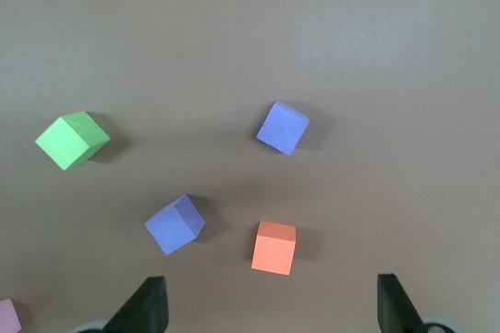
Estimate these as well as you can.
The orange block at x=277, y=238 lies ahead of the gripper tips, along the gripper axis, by 39.4 centimetres.
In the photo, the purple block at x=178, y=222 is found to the left of the gripper.
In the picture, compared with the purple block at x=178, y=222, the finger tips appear lower.
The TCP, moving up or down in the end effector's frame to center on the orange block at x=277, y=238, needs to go 12.8 centimetres down.
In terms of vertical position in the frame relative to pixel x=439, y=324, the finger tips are further up.
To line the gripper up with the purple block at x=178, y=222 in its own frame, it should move 16.7 centimetres to the left and 9.6 centimetres down.
